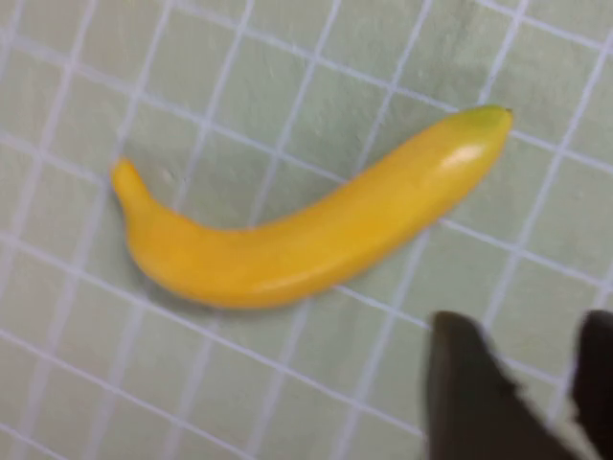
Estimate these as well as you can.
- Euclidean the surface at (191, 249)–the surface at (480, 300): 131 millimeters.
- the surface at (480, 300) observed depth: 262 millimeters.
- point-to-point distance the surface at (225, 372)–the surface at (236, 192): 90 millimeters.
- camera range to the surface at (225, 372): 290 millimeters.
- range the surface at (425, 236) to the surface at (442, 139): 50 millimeters.
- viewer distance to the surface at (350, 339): 276 millimeters.
